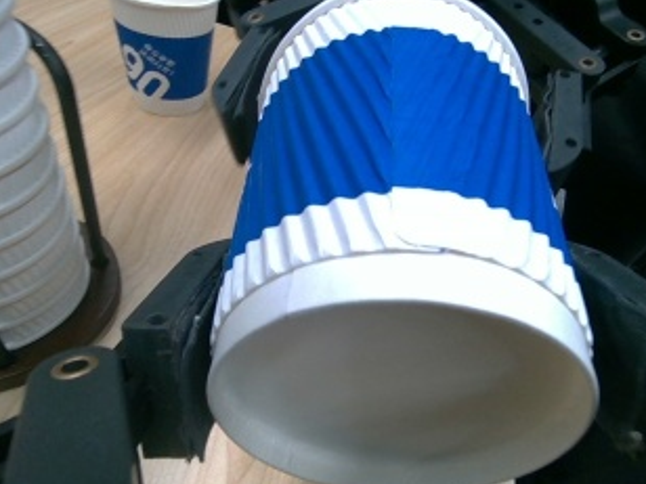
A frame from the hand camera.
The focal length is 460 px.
Tell me how far it is between the cup at pixel 399,202 and point 170,128. Spell it out. Answer: Thirty-four centimetres.
Estimate the camera's range to point 170,128. Spell it out. Answer: Thirty-six centimetres.
How far does point 487,411 sit from point 9,325? Spell it out. Answer: Twenty centimetres.
Point 592,91 farther than the cup at pixel 399,202 by? Spell it out. Answer: Eight centimetres.
I'd like the distance from the camera to point 9,325. Spell it out. Answer: Nineteen centimetres.
Camera distance of point 175,126? Spell it out. Answer: Thirty-seven centimetres.
How much further from the camera does point 74,68 appear to be than point 487,411? Spell it out. Answer: Thirty-three centimetres.
How far away from the viewer does point 269,390 sit? Spell it out. Answer: Seven centimetres.
